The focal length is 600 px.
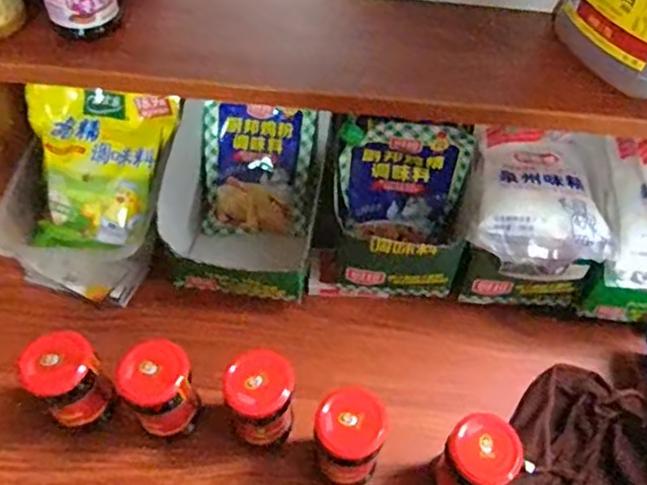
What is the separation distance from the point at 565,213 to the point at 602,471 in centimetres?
28.2

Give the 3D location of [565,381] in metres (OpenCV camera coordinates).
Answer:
(0.284, 0.163, 0.687)

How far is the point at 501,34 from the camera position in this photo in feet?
2.034

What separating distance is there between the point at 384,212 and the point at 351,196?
0.148 feet

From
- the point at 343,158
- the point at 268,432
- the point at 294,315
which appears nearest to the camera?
the point at 268,432

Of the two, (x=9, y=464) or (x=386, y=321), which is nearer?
(x=9, y=464)

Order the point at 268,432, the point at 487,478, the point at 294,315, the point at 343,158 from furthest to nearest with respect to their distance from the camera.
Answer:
the point at 294,315
the point at 343,158
the point at 268,432
the point at 487,478

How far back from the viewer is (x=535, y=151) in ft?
2.306

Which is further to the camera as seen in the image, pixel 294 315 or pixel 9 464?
pixel 294 315

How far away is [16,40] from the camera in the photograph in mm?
568

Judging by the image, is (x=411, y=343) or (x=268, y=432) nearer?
(x=268, y=432)

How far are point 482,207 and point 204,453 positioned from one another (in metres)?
0.396

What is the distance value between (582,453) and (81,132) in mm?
674

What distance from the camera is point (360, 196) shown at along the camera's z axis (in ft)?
2.327

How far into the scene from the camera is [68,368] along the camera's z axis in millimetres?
568

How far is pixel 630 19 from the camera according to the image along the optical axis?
51.5 centimetres

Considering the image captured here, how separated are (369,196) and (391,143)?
8.7cm

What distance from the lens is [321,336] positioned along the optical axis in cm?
74.4

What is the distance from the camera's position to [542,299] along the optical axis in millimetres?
725

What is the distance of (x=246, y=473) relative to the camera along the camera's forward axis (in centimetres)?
62.7

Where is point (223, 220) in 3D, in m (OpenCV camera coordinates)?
(-0.127, -0.028, 0.773)

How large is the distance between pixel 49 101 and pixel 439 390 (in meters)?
0.565

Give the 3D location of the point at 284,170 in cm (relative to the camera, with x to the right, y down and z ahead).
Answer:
(-4.9, -9.0, 76.0)
